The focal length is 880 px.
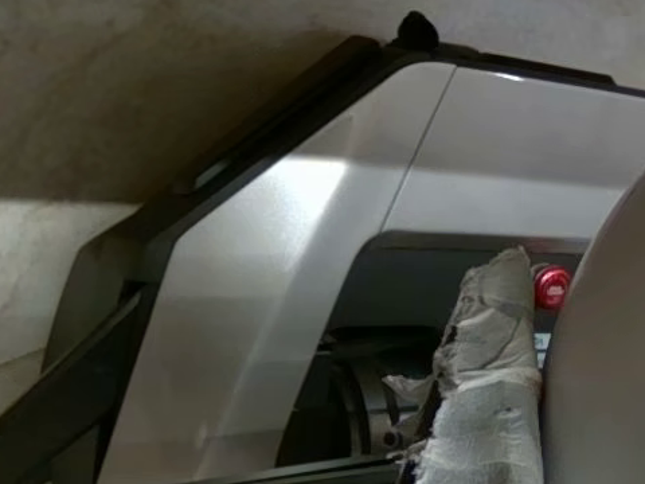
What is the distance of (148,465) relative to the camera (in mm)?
469

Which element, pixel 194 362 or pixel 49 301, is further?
pixel 49 301

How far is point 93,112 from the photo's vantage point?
2.124 ft

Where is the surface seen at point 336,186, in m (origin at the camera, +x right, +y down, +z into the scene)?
(0.009, -0.028, 0.455)

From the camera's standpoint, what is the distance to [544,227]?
1.669ft

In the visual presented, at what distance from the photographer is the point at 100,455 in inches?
18.56

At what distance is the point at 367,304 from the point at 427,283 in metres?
0.038

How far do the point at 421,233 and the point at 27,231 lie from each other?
12.09 inches

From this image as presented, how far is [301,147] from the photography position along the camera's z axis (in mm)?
451

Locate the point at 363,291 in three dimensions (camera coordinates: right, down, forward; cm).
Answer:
(2.3, 2.7, 47.3)

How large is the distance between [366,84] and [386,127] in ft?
0.076

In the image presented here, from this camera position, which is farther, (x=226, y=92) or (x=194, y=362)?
(x=226, y=92)

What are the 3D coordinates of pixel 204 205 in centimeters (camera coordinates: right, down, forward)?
(-5.5, -1.7, 45.4)

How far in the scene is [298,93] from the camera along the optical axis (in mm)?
474

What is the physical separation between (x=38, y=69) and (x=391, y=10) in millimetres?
259

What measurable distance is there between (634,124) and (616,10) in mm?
310

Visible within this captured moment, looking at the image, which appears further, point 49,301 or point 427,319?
point 49,301

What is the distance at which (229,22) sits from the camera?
665mm

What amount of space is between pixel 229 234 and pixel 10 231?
0.255m

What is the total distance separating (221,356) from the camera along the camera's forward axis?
462 millimetres

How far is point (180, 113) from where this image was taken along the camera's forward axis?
0.668 metres
